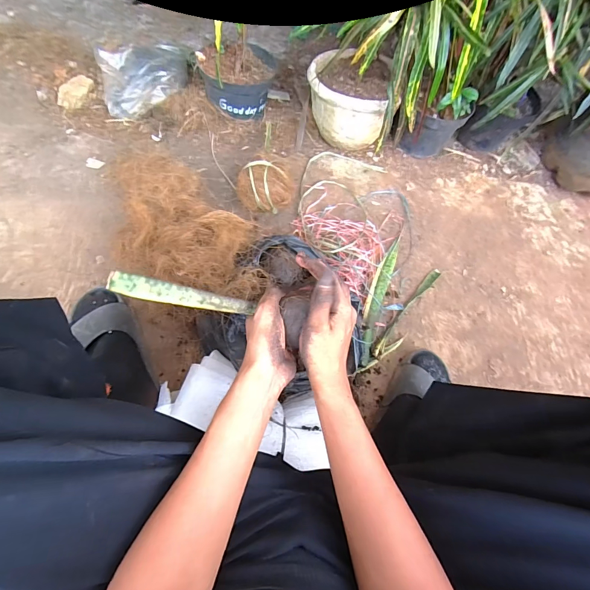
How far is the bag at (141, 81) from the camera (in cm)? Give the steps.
Endpoints: (94, 56), (188, 56)
Actual size ≈ 23.0 cm
Apparent size = 188 - 94 = 94 px
Focal length ≈ 350 px
Depth = focal length * actual size / apparent size = 350 * 23.0 / 94 = 85.6 cm
